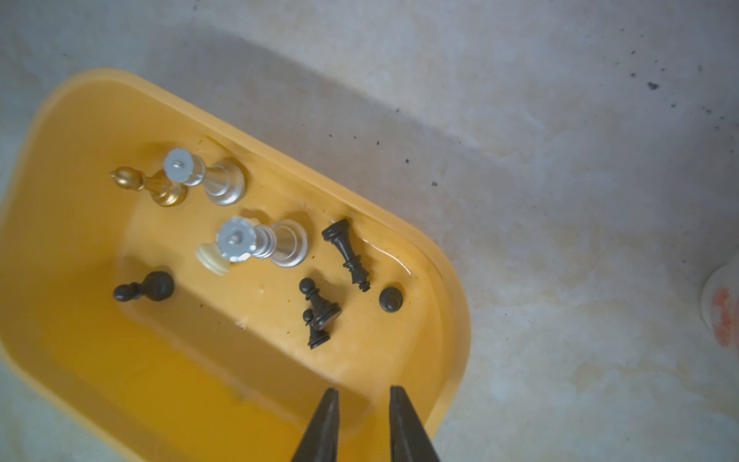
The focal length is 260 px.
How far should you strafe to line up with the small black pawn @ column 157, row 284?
Left by 15.1 centimetres
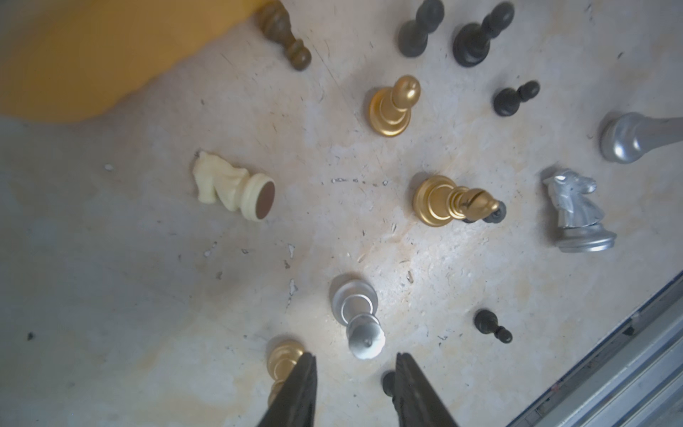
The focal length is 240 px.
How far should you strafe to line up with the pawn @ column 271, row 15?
Left by 3.7 centimetres
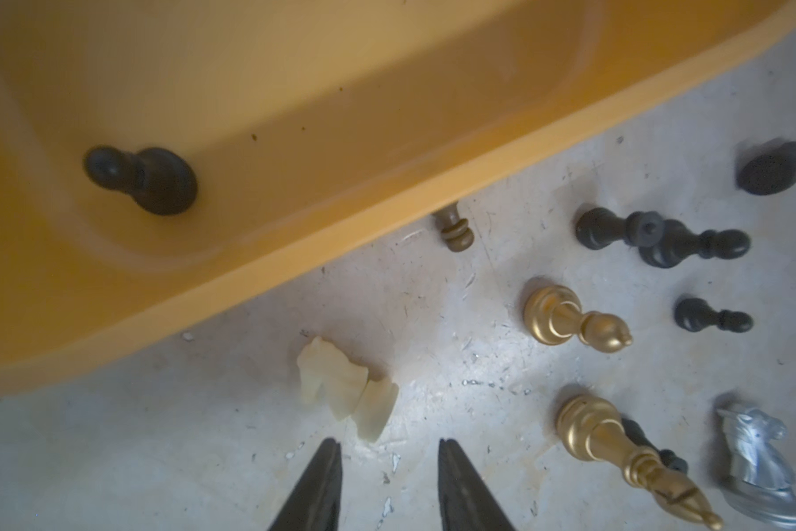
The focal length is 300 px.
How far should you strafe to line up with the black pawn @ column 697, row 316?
Right by 14.9 centimetres
